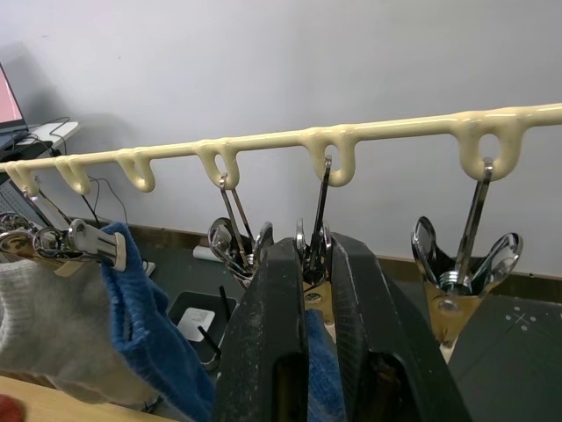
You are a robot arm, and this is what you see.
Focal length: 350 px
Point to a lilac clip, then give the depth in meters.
lilac clip not found
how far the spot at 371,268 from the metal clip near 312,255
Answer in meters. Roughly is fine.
about 0.03 metres
